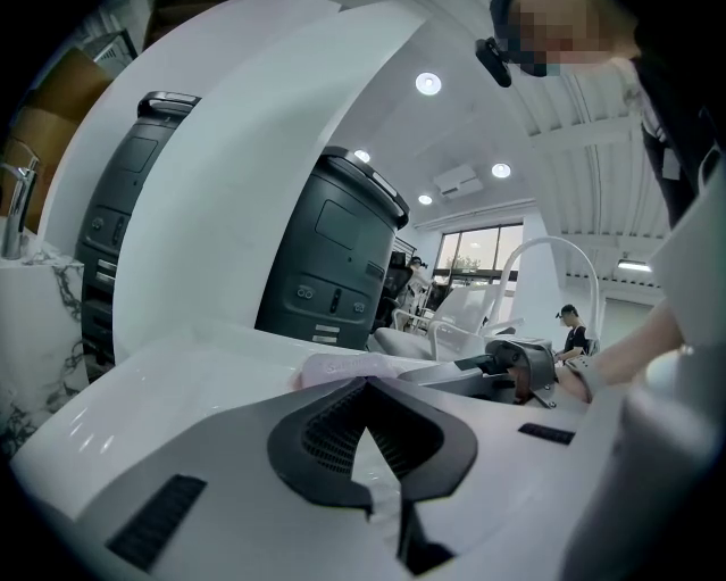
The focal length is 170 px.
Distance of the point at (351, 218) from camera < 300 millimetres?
no
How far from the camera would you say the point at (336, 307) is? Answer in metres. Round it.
roughly 0.60 metres
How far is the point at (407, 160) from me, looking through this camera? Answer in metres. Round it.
roughly 4.48 metres
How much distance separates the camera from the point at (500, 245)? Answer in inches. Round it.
roughly 186 inches
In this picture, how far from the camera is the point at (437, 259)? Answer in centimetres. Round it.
roughly 675 centimetres
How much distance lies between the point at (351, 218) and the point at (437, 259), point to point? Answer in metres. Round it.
roughly 7.00 metres
